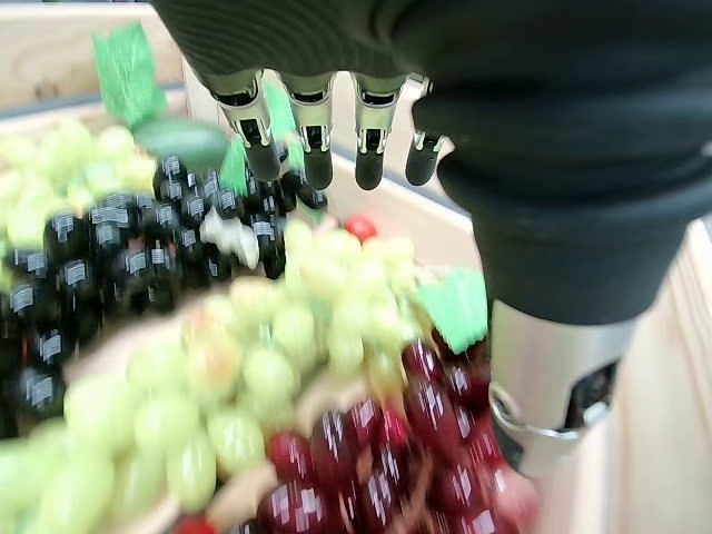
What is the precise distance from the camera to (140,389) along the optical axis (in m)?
0.16

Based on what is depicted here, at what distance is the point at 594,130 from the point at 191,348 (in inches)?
6.98

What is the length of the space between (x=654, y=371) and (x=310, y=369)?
0.548ft

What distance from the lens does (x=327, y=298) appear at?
0.21 m

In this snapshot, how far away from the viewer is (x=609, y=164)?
4.8 cm

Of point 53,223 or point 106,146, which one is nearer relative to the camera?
point 53,223

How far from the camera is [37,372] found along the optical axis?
0.16 m

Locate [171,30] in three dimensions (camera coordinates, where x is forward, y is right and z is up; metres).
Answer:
(0.071, -0.039, 0.052)

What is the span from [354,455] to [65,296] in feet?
0.56

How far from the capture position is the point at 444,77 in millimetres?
54

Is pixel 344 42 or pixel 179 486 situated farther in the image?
pixel 179 486

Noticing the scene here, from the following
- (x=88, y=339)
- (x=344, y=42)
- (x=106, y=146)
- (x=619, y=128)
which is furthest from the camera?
(x=106, y=146)

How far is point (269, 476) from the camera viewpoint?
159 mm

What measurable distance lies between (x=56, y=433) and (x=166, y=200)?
14.2 centimetres

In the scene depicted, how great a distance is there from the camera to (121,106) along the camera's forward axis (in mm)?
281

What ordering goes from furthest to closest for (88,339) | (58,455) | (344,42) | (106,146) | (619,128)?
(106,146), (88,339), (58,455), (344,42), (619,128)

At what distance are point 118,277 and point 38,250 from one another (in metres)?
0.04

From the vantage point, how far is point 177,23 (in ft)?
0.22

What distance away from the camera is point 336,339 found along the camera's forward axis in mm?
198

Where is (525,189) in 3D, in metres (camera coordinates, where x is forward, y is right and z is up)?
(0.055, 0.026, 0.015)

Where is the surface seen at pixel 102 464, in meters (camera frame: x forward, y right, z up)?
(0.141, -0.105, -0.072)

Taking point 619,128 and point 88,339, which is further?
point 88,339

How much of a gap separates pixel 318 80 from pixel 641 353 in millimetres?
190
